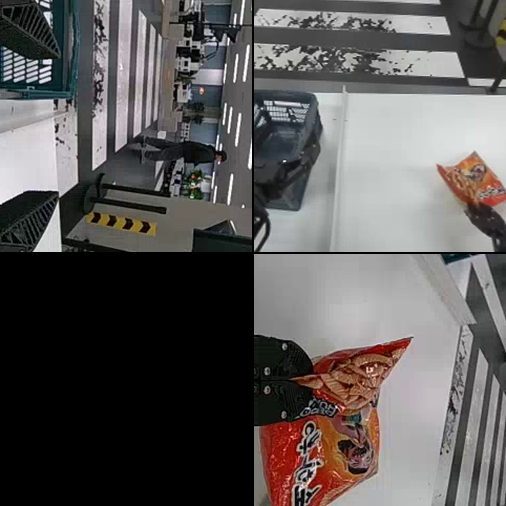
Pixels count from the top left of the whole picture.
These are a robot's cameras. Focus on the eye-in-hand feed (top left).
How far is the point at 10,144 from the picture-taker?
486 mm

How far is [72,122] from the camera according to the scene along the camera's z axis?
7.112ft

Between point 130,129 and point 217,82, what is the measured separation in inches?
357.39

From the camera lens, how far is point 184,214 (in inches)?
104.90

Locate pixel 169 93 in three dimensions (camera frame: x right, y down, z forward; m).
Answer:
(1.426, -1.077, 7.309)

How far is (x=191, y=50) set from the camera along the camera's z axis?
903.8cm

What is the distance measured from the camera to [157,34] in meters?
5.544

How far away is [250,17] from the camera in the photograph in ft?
25.339

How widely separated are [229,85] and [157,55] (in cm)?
612.1

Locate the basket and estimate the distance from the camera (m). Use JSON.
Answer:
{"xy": [17, 94], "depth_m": 0.287}

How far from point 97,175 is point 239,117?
7.004 meters

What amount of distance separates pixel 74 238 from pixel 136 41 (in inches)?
121.22

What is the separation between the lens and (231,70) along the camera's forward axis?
33.956 feet

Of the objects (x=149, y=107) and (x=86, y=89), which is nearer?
(x=86, y=89)

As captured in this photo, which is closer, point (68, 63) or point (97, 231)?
point (68, 63)

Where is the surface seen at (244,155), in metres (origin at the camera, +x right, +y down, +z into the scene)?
(3.693, 0.937, 6.814)

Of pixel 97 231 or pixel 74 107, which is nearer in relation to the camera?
pixel 74 107

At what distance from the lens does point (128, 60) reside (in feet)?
11.666
